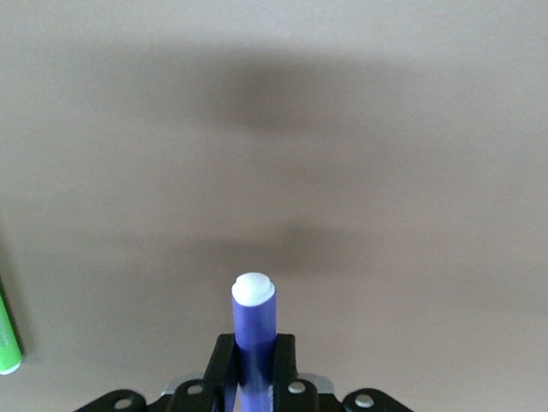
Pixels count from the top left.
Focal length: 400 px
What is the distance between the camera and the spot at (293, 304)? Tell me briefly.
255 mm from the camera.

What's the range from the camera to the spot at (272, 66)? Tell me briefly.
195 mm or so.

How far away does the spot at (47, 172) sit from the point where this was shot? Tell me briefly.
Roughly 222 mm from the viewpoint.

